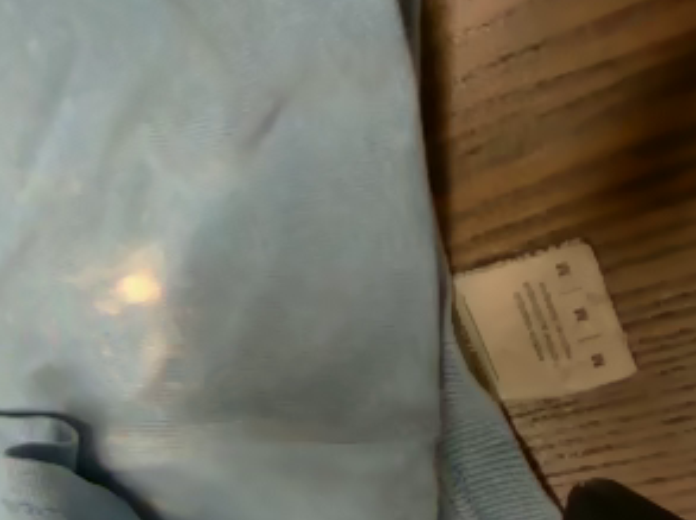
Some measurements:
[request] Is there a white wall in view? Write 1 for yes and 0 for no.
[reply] 0
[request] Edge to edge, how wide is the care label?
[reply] Around 2.6 cm, I'd say.
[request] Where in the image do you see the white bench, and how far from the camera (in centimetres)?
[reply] This photo doesn't show any white bench.
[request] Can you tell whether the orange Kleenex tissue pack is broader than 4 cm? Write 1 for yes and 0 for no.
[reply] I don't see the orange Kleenex tissue pack anywhere in the frame.
